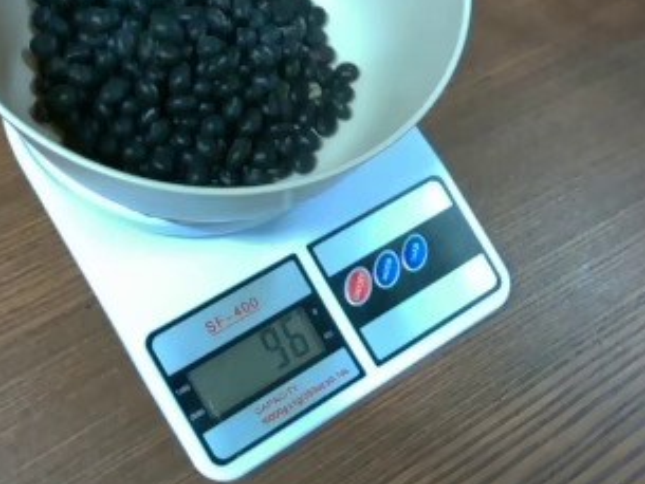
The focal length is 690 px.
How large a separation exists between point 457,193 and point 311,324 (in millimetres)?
87

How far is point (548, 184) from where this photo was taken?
335mm

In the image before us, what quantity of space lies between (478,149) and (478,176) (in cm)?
1.4

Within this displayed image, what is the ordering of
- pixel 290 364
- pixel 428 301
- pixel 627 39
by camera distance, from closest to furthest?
pixel 290 364 < pixel 428 301 < pixel 627 39

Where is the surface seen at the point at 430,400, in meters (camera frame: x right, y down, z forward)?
(0.045, 0.067, 0.286)

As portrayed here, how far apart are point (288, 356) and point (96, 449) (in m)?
0.081

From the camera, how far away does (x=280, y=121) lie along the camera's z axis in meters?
0.259

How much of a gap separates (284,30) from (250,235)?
3.19 inches

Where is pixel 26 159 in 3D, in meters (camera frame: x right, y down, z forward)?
(-0.118, -0.033, 0.269)

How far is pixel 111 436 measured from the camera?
255 millimetres

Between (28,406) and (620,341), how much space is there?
0.255 meters

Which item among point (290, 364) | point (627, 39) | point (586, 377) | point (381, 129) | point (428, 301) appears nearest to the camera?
point (381, 129)

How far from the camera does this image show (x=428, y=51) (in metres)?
0.234

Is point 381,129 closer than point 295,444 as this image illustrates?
Yes

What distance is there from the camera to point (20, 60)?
244 millimetres

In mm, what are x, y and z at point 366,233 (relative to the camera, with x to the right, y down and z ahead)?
(18, -3, 282)

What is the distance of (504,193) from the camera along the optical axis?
0.328 meters

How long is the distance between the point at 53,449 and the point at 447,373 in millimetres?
161

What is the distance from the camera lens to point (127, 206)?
213 mm

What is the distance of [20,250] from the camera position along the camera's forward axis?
0.271 m

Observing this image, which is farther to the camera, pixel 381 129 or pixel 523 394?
pixel 523 394

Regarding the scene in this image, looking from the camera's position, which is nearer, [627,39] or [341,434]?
[341,434]

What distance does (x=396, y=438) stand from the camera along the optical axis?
27.8cm
